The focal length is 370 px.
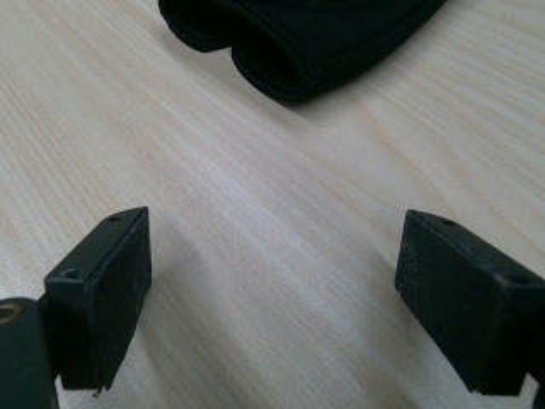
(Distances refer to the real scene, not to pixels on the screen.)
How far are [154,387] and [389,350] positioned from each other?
6.1 centimetres

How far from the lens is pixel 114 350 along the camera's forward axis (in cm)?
6.6

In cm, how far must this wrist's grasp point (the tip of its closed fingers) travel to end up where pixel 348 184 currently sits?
3.3

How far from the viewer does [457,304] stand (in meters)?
0.072

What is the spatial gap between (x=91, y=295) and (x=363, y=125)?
0.363 ft

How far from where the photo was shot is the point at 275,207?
0.118m

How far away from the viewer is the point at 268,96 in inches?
5.57

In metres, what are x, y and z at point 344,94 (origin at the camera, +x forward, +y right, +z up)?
(0.145, 0.027, 0.042)

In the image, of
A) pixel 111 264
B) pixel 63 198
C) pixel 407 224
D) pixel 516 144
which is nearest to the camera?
pixel 111 264

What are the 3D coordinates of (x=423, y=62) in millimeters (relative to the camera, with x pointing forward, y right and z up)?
(158, 61, 58)

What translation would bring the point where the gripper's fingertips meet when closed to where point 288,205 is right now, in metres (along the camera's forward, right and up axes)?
(0.006, 0.007, 0.008)

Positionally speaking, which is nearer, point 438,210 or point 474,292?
point 474,292

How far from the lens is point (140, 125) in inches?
5.13

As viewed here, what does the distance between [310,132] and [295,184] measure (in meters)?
0.024

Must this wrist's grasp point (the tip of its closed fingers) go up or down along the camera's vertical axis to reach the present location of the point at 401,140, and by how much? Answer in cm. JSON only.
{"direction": "up", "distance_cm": 3.1}

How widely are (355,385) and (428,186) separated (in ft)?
0.223

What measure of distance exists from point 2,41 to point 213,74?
9.5 cm

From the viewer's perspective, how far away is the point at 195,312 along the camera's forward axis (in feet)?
0.327

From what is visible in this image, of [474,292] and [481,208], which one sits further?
[481,208]

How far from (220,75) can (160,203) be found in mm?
61

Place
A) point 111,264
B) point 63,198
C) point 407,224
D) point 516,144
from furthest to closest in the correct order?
point 516,144
point 63,198
point 407,224
point 111,264

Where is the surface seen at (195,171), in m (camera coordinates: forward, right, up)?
(0.122, -0.026, 0.011)

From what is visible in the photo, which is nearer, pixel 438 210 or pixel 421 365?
pixel 421 365

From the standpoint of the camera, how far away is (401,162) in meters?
0.131

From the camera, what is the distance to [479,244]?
74mm

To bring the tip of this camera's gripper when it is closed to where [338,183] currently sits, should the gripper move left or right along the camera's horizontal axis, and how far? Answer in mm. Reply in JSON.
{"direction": "right", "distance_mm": 23}

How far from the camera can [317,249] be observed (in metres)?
0.112
